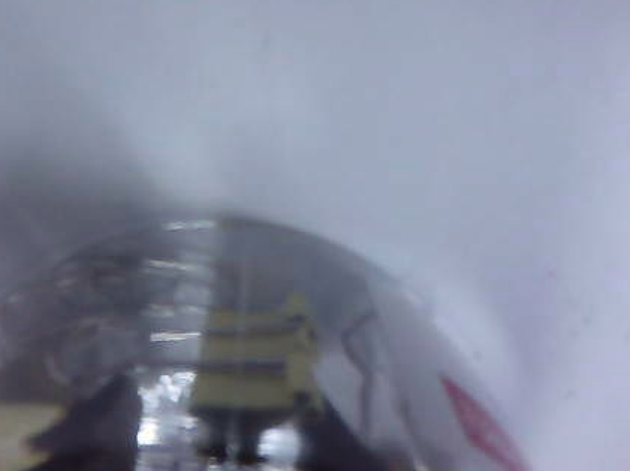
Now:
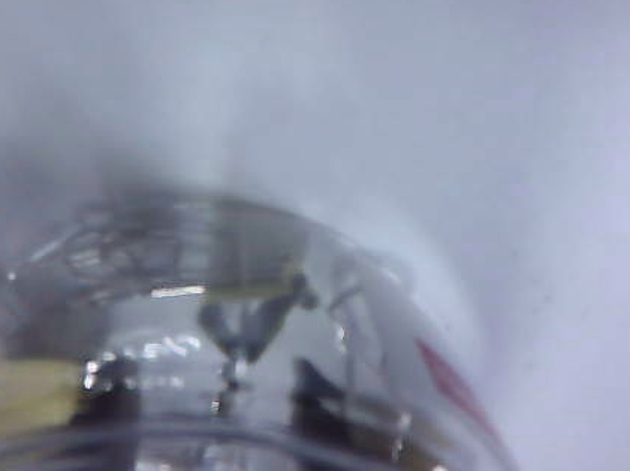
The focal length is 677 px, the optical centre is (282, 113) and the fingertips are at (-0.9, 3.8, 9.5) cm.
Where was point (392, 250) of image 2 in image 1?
[412, 271]
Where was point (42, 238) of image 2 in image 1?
[30, 266]
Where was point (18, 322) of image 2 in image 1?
[3, 358]
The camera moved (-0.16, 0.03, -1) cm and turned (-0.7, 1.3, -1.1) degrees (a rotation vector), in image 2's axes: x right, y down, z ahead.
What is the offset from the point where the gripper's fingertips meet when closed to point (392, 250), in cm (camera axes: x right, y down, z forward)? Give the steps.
Same point in image 1: (412, 271)
Lens distortion: small
With the camera's turn undone = (412, 271) rotated by (0.7, -1.3, 1.1) degrees = (393, 264)
Shift in y = 264 − 250 = 14 px
Pixels from centre = 264 − 113 = 151 px
Depth = (focal length × move down − pixels from centre × move ahead) / shift = (677 × 0.03 − 151 × (-1)) / 14 = (20.31 − (-151)) / 14 = 171.31 / 14 = 12.2 cm
Right of the camera = (x − centre x) × depth / focal length = (392 − 282) × 12.2 / 677 = 2.0 cm
Down from the camera = (y − centre y) × depth / focal length = (250 − 113) × 12.2 / 677 = 2.5 cm
From the fingertips = (right, down, depth) − fingertips = (2.0, 2.5, 12.2) − (-0.9, 3.8, 9.5) = (2.9, -1.3, 2.7) cm
Would the fingertips close on that exact spot? no
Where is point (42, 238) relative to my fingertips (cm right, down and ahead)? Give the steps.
Same point in image 1: (30, 266)
Lens distortion: small
With the camera's turn undone = (30, 266) rotated by (0.7, -1.3, 1.1) degrees = (10, 254)
Shift in x = 10 − 42 = -32 px
Pixels from centre = 10 − 282 = -272 px
Depth = (focal length × move right − pixels from centre × move ahead) / shift = (677 × (-0.16) − (-272) × (-1)) / (-32) = (-108.32 − 272) / (-32) = -380.32 / (-32) = 11.9 cm
Right of the camera = (x − centre x) × depth / focal length = (42 − 282) × 11.9 / 677 = -4.2 cm
Down from the camera = (y − centre y) × depth / focal length = (238 − 113) × 11.9 / 677 = 2.2 cm
From the fingertips = (right, down, depth) − fingertips = (-4.2, 2.2, 11.9) − (-0.9, 3.8, 9.5) = (-3.3, -1.6, 2.4) cm
Would the fingertips close on that exact spot? no
